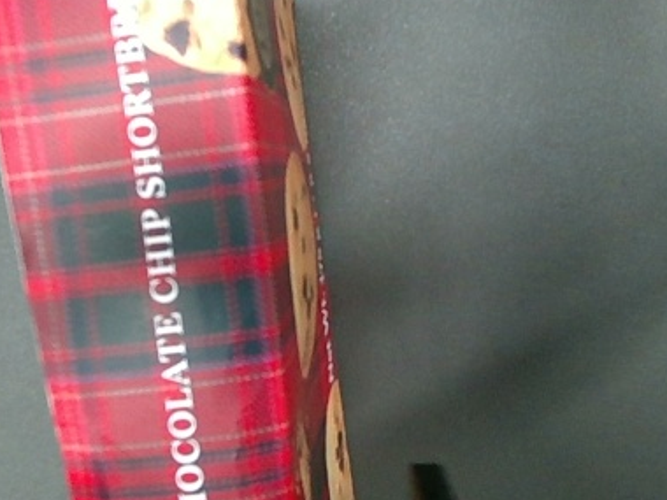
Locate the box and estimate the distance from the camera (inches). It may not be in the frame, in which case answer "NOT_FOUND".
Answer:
(x=169, y=274), 4 inches
